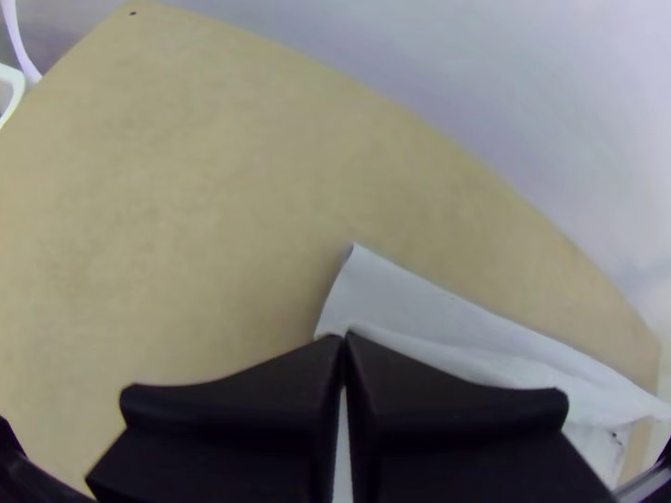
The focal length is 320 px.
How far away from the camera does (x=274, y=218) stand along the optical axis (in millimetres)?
205

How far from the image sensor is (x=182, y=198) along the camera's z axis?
0.19 meters

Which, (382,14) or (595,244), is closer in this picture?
(382,14)

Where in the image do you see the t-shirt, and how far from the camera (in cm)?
[420, 297], 22.8 cm

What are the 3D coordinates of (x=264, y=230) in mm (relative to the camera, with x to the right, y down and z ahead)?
(-45, -13, 201)

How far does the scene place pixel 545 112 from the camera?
0.962 feet

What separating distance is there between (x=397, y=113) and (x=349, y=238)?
141mm

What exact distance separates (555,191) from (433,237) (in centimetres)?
29.4

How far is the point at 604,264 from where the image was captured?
1.519 feet

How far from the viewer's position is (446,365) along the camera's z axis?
21.7cm

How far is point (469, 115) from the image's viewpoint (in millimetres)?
347

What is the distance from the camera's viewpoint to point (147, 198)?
178mm

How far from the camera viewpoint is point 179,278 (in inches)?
6.83

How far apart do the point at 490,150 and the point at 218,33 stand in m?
0.35

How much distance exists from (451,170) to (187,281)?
0.24 m

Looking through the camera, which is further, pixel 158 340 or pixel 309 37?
pixel 309 37

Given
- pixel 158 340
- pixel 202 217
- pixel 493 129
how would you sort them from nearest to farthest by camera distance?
pixel 158 340 → pixel 202 217 → pixel 493 129

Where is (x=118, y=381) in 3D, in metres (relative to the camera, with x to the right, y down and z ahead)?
(-0.125, 0.074, 0.143)
